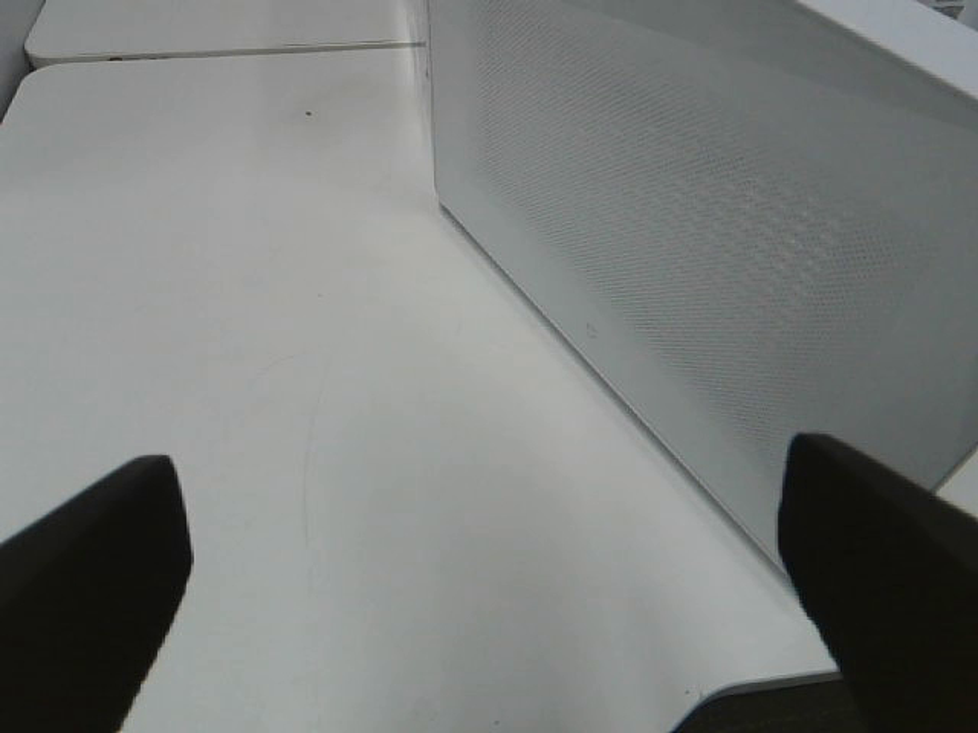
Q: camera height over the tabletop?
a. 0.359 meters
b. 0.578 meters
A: a. 0.359 meters
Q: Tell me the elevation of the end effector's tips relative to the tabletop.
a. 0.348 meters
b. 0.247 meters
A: b. 0.247 meters
